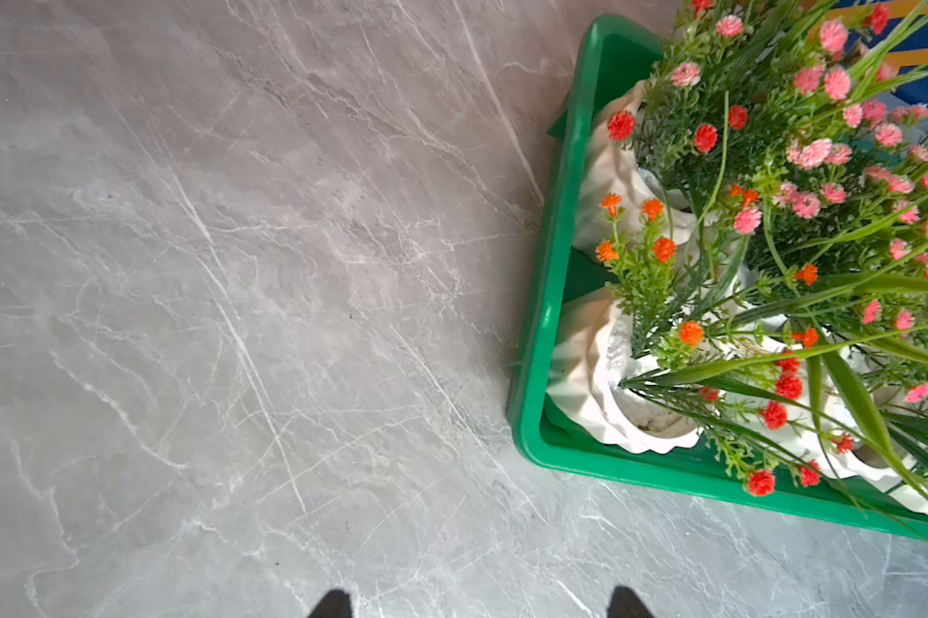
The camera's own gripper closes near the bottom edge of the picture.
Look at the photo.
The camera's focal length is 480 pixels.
<question>To center the green storage box at x=618, y=55 on the gripper's axis, what sideways and vertical motion is required?
A. 8.2 centimeters left, 10.3 centimeters down B. 8.2 centimeters right, 10.3 centimeters up C. 8.2 centimeters left, 10.3 centimeters up D. 8.2 centimeters right, 10.3 centimeters down</question>
<answer>B</answer>
<question>If we only count the gripper's forward direction, how far is the white pot at x=590, y=366 from the fingertips?
A. 15.2 centimeters B. 43.6 centimeters C. 73.9 centimeters D. 25.7 centimeters</question>
<answer>A</answer>
<question>Sighting down the gripper, is the white pot at x=590, y=366 within 5 centimeters of that line?
A. No B. Yes</question>
<answer>A</answer>
